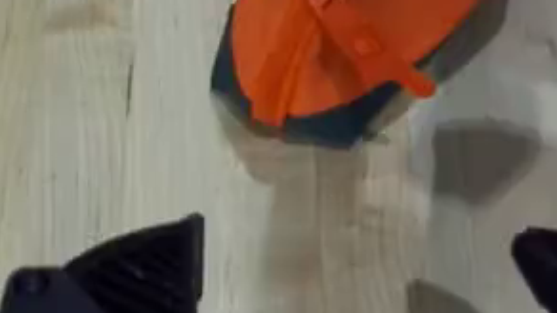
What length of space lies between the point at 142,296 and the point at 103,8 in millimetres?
239

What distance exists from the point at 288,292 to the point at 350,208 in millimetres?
49

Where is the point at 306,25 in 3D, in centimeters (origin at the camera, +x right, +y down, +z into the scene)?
(1.0, -5.1, 27.8)

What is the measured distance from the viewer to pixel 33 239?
0.311 meters

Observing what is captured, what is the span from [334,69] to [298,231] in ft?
0.252

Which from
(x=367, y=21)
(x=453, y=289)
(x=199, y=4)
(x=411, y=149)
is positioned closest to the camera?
(x=367, y=21)

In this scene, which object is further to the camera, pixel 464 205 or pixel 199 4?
pixel 199 4

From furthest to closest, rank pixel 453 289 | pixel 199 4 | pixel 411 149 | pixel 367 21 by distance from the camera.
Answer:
1. pixel 199 4
2. pixel 411 149
3. pixel 453 289
4. pixel 367 21

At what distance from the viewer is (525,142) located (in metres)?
0.348

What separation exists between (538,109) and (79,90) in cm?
22.5

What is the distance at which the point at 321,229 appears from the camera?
0.323m

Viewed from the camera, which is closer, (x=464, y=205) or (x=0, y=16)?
(x=464, y=205)

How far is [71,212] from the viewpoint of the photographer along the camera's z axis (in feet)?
1.042

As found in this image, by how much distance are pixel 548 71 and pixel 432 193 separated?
90mm

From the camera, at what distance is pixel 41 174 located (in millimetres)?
324

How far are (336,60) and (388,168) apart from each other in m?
0.070

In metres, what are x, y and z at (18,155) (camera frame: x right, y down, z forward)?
(-0.126, -0.001, 0.327)

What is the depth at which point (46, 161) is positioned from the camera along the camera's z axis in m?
0.326

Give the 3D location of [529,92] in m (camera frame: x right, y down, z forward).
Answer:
(0.121, -0.030, 0.358)

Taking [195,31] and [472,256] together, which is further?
[195,31]

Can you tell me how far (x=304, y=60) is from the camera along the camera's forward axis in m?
0.286

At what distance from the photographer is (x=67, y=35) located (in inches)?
13.95

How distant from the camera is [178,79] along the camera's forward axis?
0.348m
